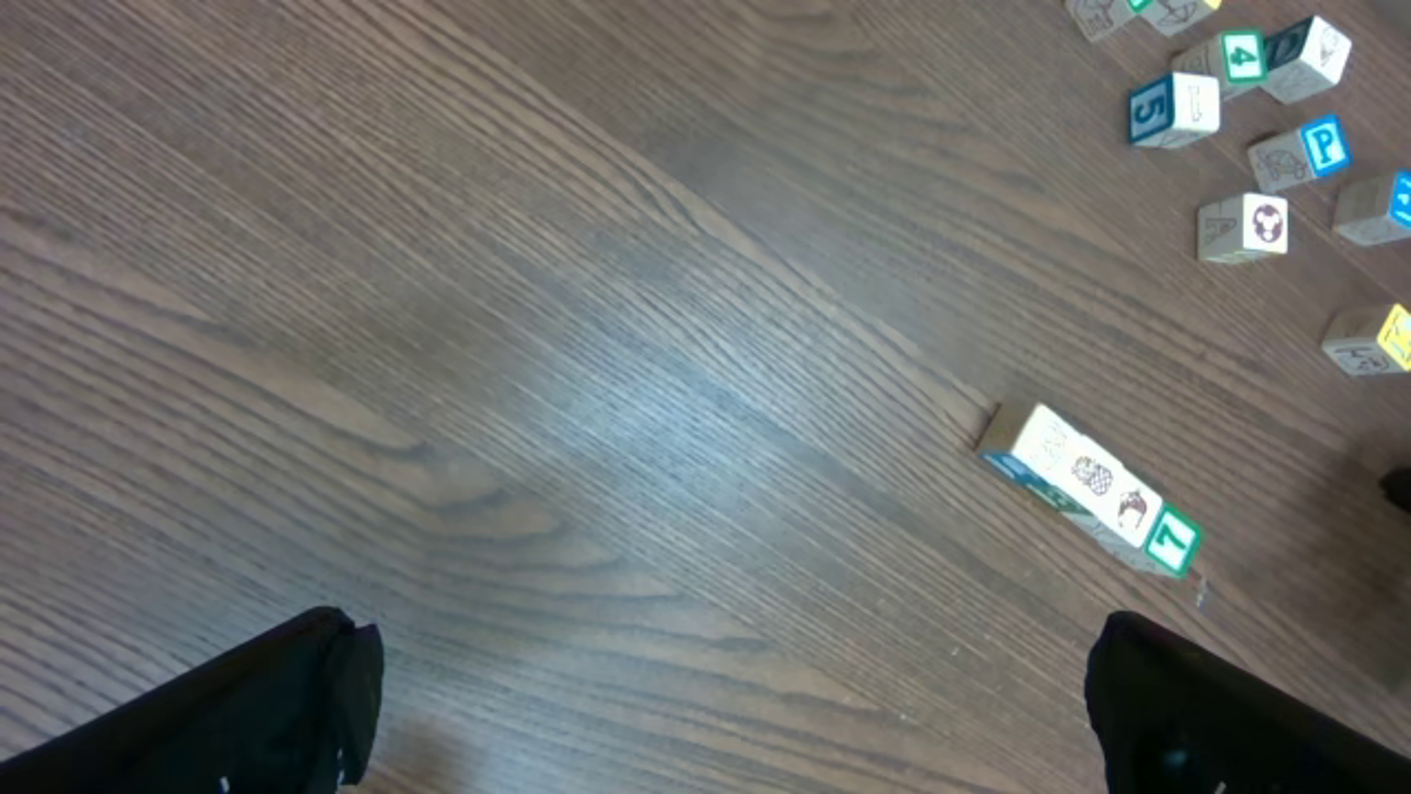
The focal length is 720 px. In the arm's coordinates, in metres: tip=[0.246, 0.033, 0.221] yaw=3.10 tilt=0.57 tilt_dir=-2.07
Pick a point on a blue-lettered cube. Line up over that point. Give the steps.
Blue-lettered cube: at (1173, 106)
Where the gripper would land: (565, 499)
Gap right in the image ≈ 0.311 m
Gap up in the image ≈ 0.205 m
Image right, in the arm's axes = (cos(yaw), sin(yaw)) = (cos(3.10), sin(3.10)) = (-0.999, 0.042)
Image up, in the arm's axes = (-sin(yaw), cos(yaw)) = (-0.042, -0.999)
Move = gap right × image right + gap up × image up = 0.311 × (-0.999, 0.042) + 0.205 × (-0.042, -0.999) = (-0.319, -0.192) m
Goal = tip + move = (0.246, 0.033) + (-0.319, -0.192) = (-0.073, -0.159) m
Length of the move = √((-0.319)² + (-0.192)²) = 0.372 m
Lined up to begin with (within 0.02 m)? 0.372 ≥ 0.02, so no
